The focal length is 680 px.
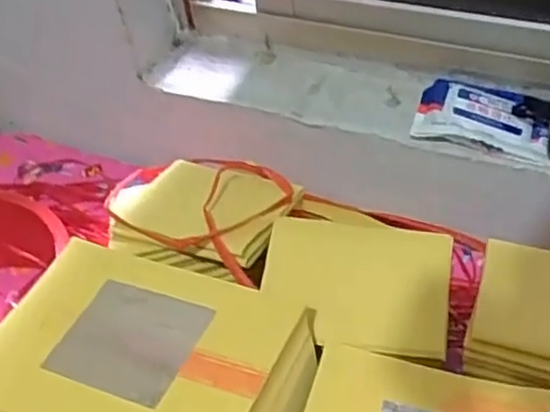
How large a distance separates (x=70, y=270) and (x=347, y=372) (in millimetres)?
252

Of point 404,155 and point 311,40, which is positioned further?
point 311,40

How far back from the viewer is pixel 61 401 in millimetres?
511

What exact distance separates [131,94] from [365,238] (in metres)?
0.462

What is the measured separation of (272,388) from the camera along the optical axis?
1.682 ft

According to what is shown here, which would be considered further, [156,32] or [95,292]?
[156,32]

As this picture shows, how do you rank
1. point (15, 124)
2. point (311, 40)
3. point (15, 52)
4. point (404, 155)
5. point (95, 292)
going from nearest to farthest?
point (95, 292) < point (404, 155) < point (311, 40) < point (15, 52) < point (15, 124)

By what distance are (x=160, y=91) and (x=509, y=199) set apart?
0.459m

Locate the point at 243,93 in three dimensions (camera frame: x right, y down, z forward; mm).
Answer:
(-39, -141, 847)

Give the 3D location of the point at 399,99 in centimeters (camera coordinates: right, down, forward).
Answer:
(14.9, -12.8, 80.6)

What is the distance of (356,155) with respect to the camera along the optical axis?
2.626 ft

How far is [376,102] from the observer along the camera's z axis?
2.633 feet

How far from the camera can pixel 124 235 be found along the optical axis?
0.690 meters

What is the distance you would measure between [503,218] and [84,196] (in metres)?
0.541

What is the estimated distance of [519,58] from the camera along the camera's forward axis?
72.8 centimetres

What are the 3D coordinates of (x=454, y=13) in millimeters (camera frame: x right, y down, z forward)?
(202, -217, 750)

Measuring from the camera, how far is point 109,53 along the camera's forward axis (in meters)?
0.877

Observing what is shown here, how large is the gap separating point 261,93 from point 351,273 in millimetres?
314

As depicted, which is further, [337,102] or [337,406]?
[337,102]

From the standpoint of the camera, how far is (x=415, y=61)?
2.626 ft

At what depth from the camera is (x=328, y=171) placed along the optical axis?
842mm

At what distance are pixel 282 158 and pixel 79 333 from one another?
38.5 cm

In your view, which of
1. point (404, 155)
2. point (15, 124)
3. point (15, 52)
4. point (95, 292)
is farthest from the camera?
point (15, 124)
